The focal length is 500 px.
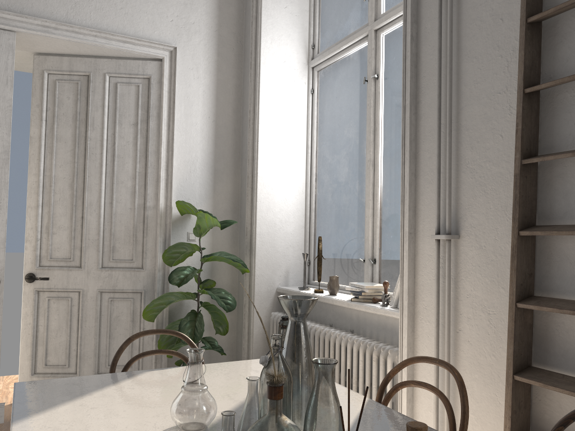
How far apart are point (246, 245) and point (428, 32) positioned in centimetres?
233

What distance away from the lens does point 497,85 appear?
2015mm

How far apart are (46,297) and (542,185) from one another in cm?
368

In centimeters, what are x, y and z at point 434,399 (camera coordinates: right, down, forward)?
(65, 79, 220)

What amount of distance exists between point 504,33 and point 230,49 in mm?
2888

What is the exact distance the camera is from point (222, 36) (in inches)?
173

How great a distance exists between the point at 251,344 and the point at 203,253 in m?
0.86

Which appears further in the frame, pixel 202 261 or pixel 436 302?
pixel 202 261

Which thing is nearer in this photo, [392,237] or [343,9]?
[392,237]

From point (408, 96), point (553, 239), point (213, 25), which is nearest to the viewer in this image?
point (553, 239)

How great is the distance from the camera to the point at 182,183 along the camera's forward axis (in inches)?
165

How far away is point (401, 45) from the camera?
3333mm

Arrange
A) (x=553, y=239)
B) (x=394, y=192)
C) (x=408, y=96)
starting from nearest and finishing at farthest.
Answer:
(x=553, y=239), (x=408, y=96), (x=394, y=192)

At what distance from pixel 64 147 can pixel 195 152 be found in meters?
1.06

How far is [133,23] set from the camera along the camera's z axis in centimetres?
403

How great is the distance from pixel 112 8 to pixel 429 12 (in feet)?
8.83

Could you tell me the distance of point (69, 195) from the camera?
406 centimetres

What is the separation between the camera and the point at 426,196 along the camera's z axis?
7.71ft

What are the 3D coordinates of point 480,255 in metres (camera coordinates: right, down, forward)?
(0.80, 0.15, 2.05)

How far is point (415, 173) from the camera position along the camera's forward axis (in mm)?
2419

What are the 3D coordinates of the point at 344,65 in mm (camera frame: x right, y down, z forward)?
(451, -1218, 3939)

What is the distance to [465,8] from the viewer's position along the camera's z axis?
218cm

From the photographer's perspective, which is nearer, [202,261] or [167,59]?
[202,261]
